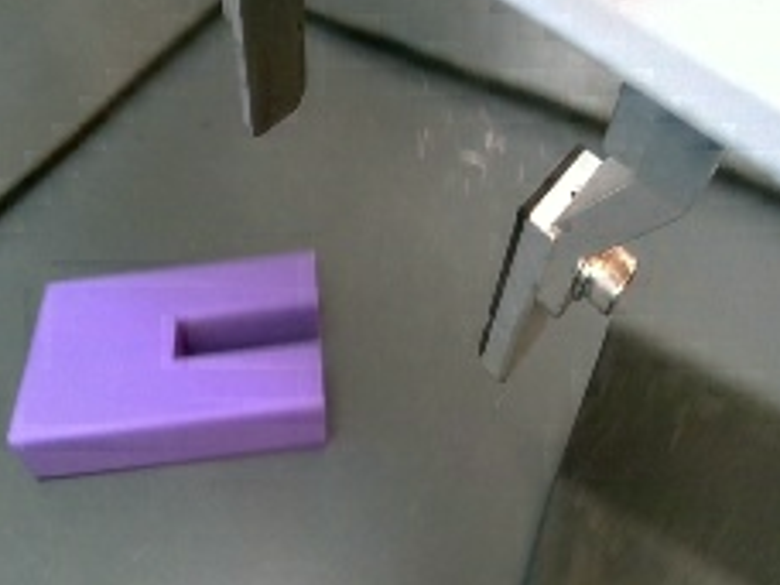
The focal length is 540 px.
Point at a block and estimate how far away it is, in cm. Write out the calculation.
Location: (179, 367)
Opposite edges: (21, 384), (320, 346)
Size in pixels = sqrt((320 - 21)^2 + (384 - 346)^2) = 301 px
Actual size: about 10.0 cm
Depth = focal length * actual size / size in pixels = 540 * 10.0 / 301 = 17.9 cm
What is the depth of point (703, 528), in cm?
15.4
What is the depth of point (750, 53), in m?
0.056
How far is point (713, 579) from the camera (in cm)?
15.3
